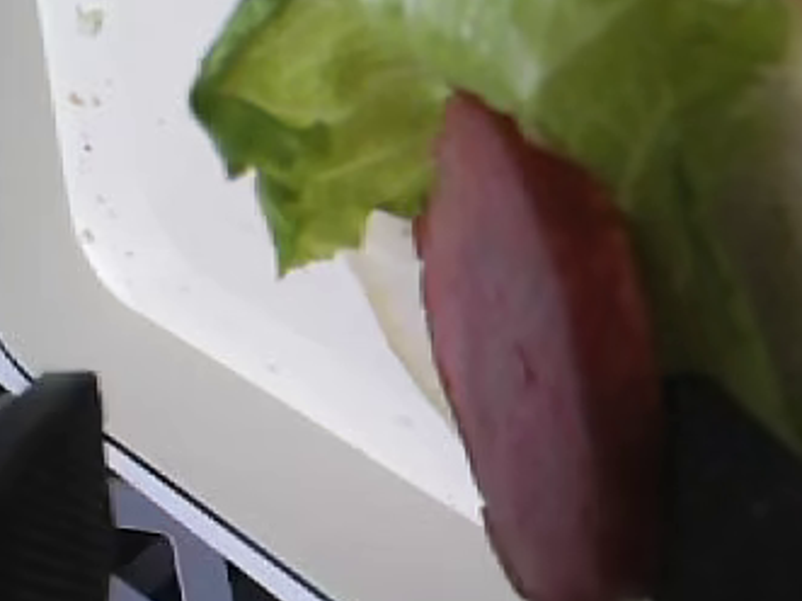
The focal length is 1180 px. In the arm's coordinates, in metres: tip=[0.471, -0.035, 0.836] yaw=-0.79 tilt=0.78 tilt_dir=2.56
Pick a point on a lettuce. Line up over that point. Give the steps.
Lettuce: at (606, 8)
Going straight down, the gripper lands at: (458, 405)
Gap right in the picture ≈ 0.005 m
Gap up in the picture ≈ 0.044 m
Picture right, in the arm's axes = (cos(yaw), sin(yaw)) = (cos(-0.79), sin(-0.79)) = (0.704, -0.710)
Picture up, in the arm's axes = (-sin(yaw), cos(yaw)) = (0.710, 0.704)
Move = gap right × picture right + gap up × picture up = 0.005 × (0.704, -0.710) + 0.044 × (0.710, 0.704) = (0.035, 0.027) m
Target = tip + move = (0.471, -0.035) + (0.035, 0.027) = (0.506, -0.008) m
Distance to move = √(0.035² + 0.027²) = 0.044 m
Lined up before the move (within 0.02 m)? 0.044 ≥ 0.02, so no
